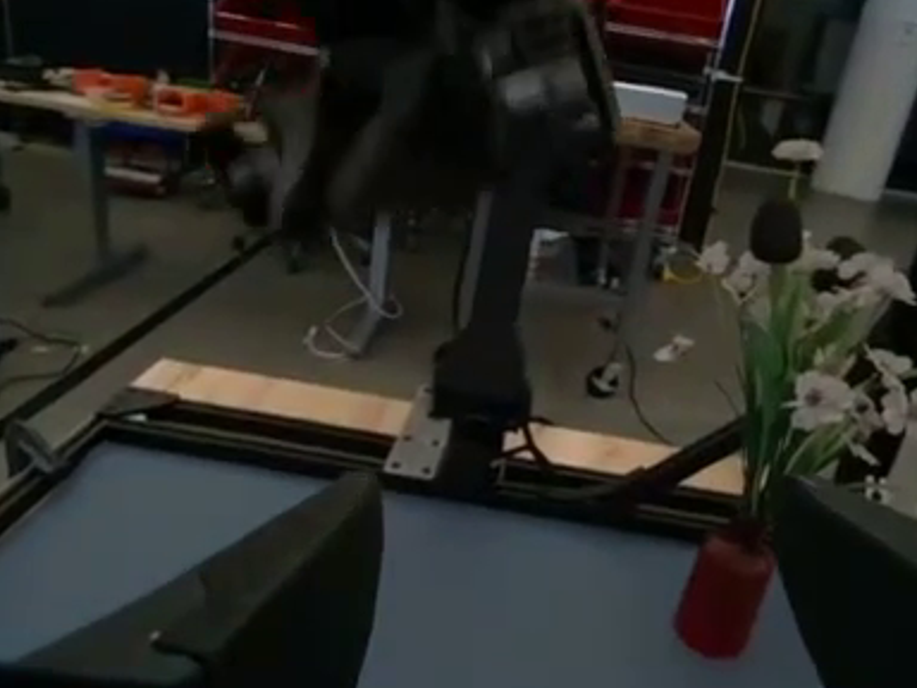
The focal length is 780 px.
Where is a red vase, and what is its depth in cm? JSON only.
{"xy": [731, 569], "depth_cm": 59.4}
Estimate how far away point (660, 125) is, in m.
2.53
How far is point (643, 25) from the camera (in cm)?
395.9
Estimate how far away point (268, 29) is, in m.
3.73
